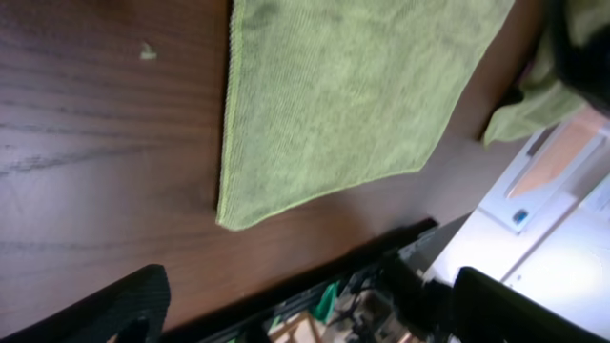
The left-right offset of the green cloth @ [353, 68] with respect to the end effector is 0.034 m to the right.
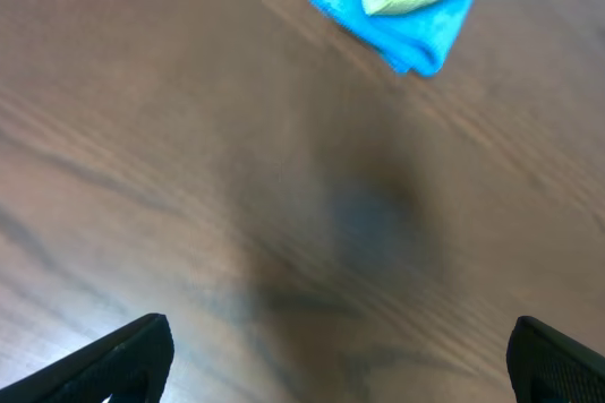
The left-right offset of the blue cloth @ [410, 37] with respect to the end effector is 0.062 m to the right.
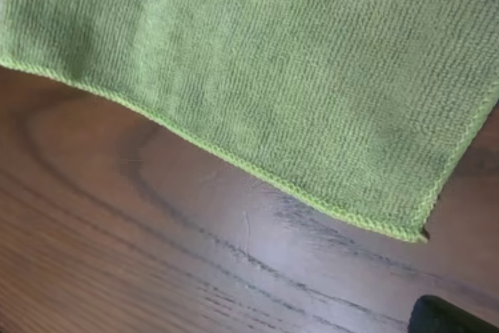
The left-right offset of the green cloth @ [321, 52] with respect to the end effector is 0.048 m to the right.
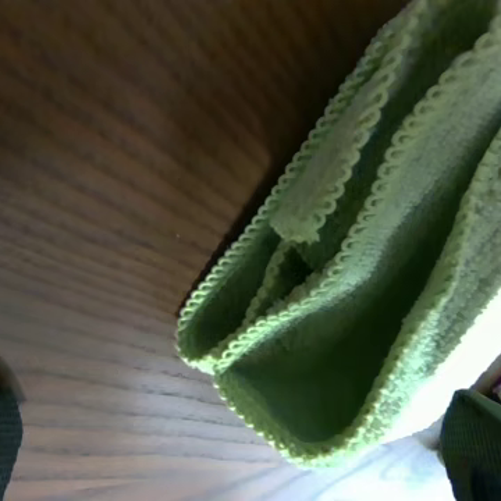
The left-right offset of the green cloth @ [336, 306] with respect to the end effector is 0.025 m to the right.
